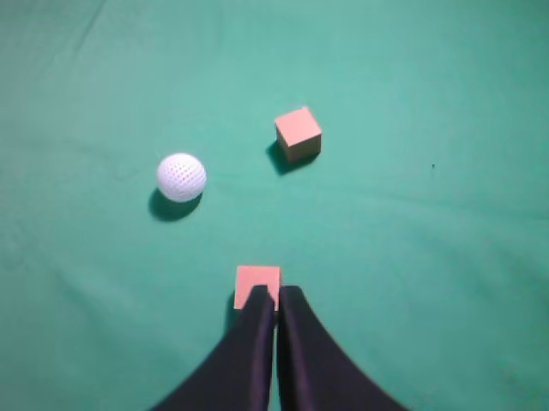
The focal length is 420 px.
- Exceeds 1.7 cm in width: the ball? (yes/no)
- yes
